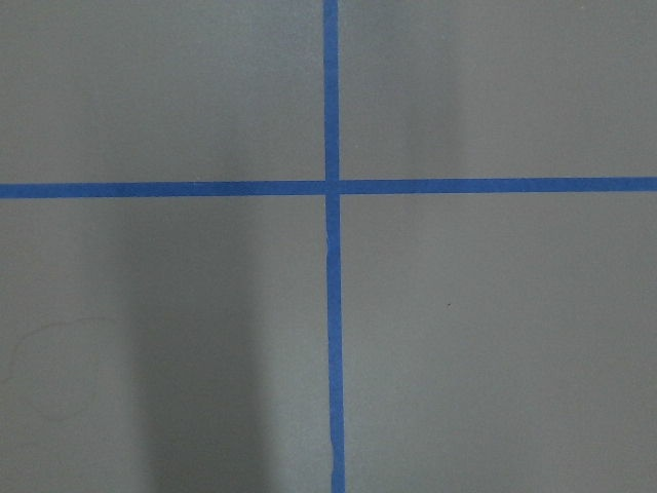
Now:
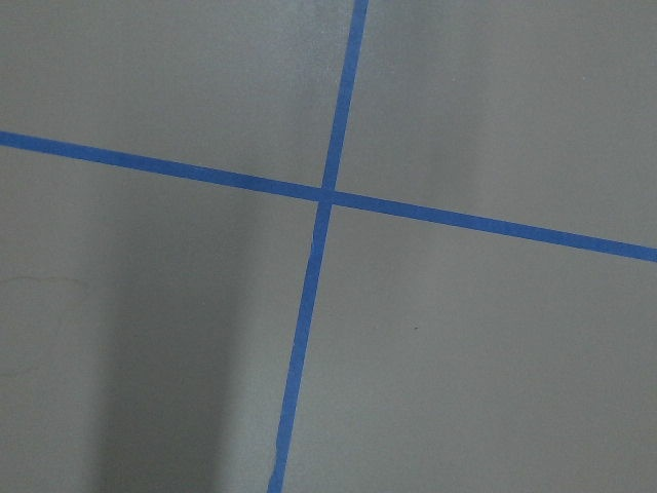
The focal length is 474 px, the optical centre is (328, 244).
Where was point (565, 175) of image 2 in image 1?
[577, 114]
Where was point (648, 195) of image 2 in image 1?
out of view
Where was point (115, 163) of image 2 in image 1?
[113, 196]
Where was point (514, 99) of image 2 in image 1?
[511, 44]
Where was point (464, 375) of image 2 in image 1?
[505, 340]
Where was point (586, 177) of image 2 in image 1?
[600, 112]
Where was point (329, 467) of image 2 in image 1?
[386, 454]
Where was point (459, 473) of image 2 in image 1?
[516, 437]
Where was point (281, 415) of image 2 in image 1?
[330, 413]
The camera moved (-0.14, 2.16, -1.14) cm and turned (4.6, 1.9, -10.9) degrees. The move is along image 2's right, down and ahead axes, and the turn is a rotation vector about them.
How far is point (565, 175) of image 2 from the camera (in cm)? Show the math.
Match in image 1: (577, 114)
Lens distortion: small
With the camera's turn undone = (577, 114) rotated by (-4.6, -1.9, 10.9) degrees = (570, 202)
Shift in y = 202 - 175 = 27 px
Pixels from centre = 202 - 244 = -42 px
Depth = (focal length * move down - pixels from centre * move ahead) / shift = (474 * 2.16 - (-42) * (-1.14)) / 27 = (1023.84 - 47.88) / 27 = 975.96 / 27 = 36.1 cm
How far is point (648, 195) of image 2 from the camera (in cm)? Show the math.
Match in image 1: out of view, so can't triangulate
Estimated depth: about 36.2 cm
